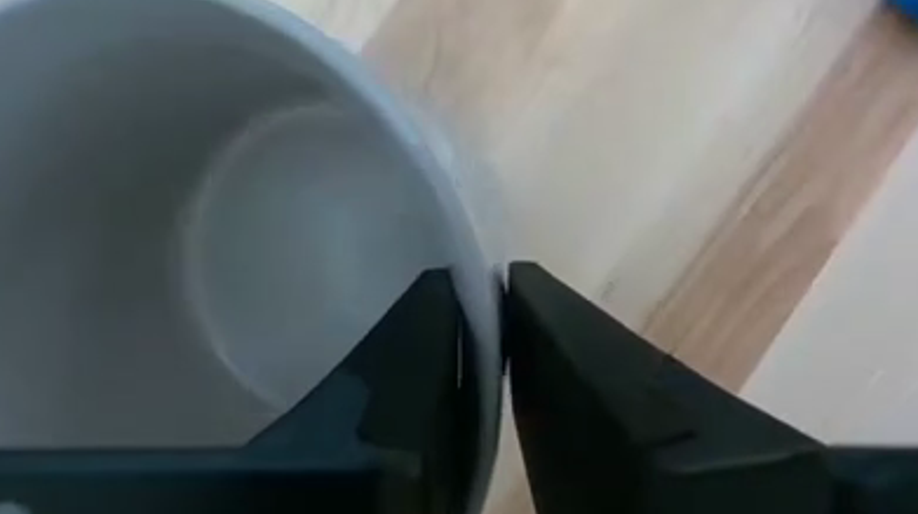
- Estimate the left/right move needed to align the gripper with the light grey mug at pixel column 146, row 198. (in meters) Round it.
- Looks like 0.07 meters left.
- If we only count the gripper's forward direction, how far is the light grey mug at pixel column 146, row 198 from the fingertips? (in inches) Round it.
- 3 inches.
